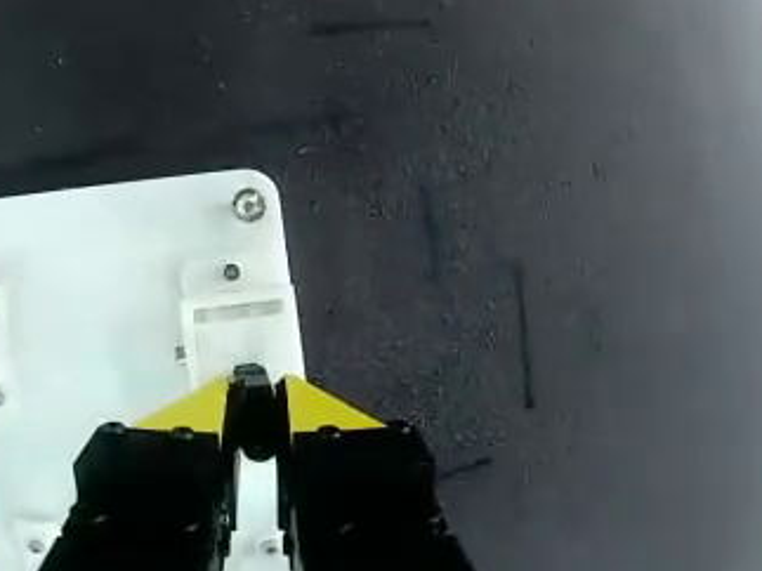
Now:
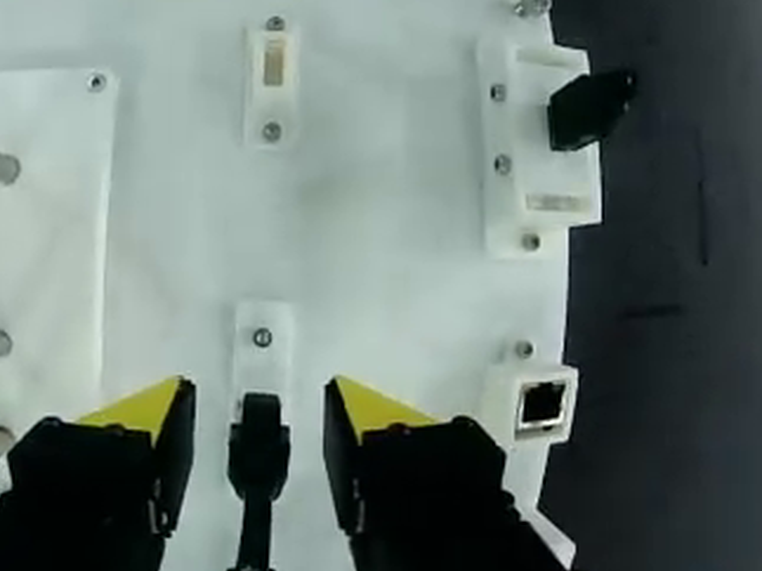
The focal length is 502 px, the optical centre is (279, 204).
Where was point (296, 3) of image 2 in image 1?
[7, 258]
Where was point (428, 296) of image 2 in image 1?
hidden
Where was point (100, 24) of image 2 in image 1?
out of view
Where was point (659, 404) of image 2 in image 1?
[477, 547]
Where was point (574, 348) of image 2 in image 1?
hidden
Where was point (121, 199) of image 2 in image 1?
out of view
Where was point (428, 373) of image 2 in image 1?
hidden
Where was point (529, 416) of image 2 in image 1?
out of view
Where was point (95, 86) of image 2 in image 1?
out of view
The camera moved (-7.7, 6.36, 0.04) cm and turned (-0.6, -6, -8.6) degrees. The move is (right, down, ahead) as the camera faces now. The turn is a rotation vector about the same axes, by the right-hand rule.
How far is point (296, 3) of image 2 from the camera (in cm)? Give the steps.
Same point in image 1: (7, 258)
Lens distortion: too large to triangulate
Estimated depth ≈ 14.2 cm
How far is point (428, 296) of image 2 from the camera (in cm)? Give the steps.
Same point in image 1: hidden, so can't triangulate
Estimated depth ≈ 13.4 cm
